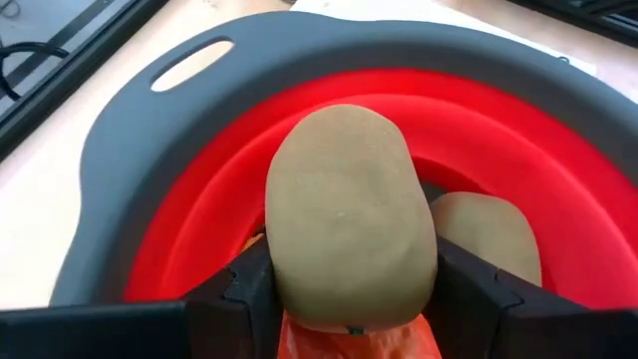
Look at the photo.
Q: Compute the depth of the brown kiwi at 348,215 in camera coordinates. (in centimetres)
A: around 8.2 cm
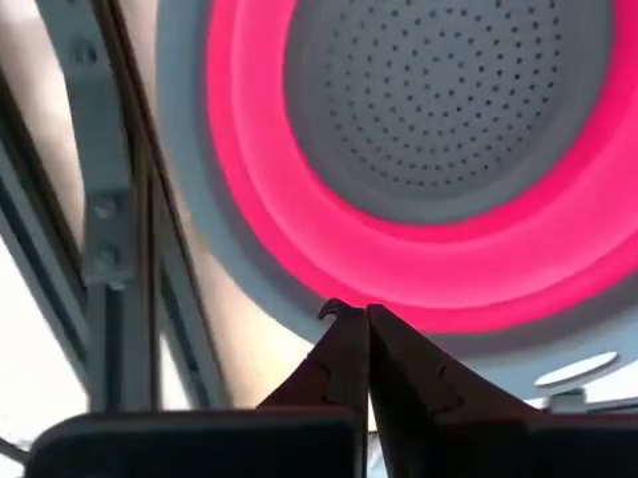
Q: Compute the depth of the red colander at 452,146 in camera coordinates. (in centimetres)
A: around 21.2 cm
